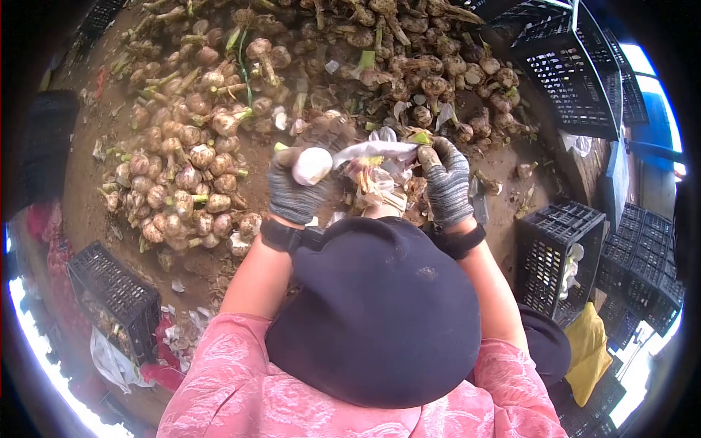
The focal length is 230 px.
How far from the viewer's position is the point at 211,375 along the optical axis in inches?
6.00

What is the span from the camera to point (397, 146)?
0.888 feet

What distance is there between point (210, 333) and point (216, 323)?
17 millimetres

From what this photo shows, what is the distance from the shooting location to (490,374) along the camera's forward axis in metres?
0.199

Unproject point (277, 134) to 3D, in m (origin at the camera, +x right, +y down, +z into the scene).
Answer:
(-0.160, -0.213, 0.449)

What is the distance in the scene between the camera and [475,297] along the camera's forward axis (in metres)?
0.114

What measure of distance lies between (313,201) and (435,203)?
16.1cm

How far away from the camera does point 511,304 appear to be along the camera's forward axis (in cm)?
24.4

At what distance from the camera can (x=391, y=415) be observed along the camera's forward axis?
0.118 m

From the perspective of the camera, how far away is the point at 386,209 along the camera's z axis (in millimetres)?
475

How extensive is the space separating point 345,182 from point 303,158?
0.782ft

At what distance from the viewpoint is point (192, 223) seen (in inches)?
16.18

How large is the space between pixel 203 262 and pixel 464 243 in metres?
0.622

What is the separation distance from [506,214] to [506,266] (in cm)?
21.8

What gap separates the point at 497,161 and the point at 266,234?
1.994ft

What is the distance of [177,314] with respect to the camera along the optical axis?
0.580 meters

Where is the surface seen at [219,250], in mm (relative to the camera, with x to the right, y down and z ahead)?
(-348, 53, 532)

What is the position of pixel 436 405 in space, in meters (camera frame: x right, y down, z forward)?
(0.070, 0.140, 0.130)
